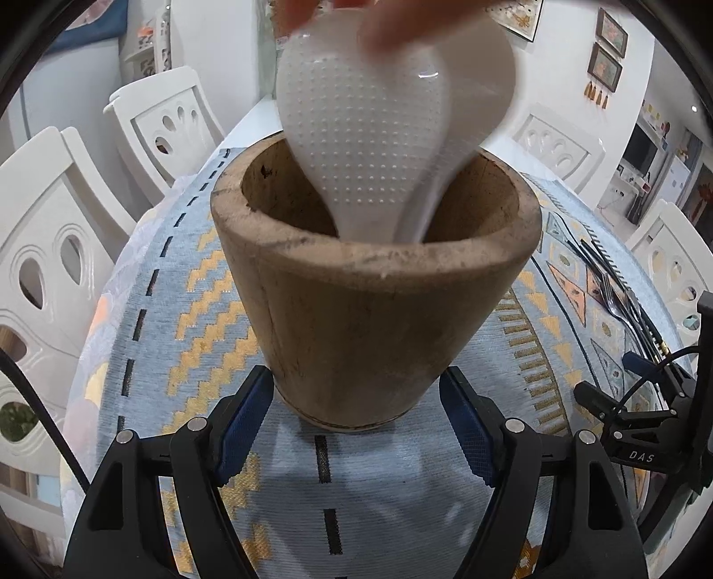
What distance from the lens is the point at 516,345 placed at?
178 mm

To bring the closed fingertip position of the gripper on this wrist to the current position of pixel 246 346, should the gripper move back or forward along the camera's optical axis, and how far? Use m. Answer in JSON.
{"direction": "forward", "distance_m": 0.028}

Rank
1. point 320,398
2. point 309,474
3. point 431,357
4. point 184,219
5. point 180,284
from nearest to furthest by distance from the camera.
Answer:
1. point 431,357
2. point 320,398
3. point 309,474
4. point 180,284
5. point 184,219

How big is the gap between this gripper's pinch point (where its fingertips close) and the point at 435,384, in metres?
0.057

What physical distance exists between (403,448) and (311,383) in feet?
0.262

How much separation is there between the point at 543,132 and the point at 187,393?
1.066m

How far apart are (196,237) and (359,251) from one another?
223 mm

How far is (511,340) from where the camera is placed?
0.180 m

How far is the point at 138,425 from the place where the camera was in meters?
0.113

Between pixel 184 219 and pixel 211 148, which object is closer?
pixel 184 219

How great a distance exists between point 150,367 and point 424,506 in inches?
7.19

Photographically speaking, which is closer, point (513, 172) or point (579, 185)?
point (513, 172)

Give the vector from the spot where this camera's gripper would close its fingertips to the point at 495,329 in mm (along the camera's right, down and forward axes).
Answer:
(105, -12, 55)

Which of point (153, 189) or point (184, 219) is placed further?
point (153, 189)

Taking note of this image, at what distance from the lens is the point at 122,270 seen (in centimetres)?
18.3

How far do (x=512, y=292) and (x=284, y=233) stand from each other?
0.726 ft

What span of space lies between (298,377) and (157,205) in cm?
30.9

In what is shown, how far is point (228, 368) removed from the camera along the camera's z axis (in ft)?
0.486

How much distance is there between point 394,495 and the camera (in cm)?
11.2

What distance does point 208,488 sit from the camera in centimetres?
4.7

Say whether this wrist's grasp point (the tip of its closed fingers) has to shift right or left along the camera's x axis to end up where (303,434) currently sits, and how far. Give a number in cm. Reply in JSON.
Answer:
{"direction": "left", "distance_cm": 2.7}

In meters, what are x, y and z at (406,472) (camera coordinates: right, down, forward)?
(0.026, 0.091, 0.121)

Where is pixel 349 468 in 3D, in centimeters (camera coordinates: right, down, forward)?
(-0.3, 8.7, 12.0)

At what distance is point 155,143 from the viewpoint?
0.329 metres

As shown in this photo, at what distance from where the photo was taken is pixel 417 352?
0.212ft

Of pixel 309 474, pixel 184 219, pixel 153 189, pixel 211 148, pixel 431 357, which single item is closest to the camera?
pixel 431 357

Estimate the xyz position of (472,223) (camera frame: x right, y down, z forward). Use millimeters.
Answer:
(44, -28, 95)
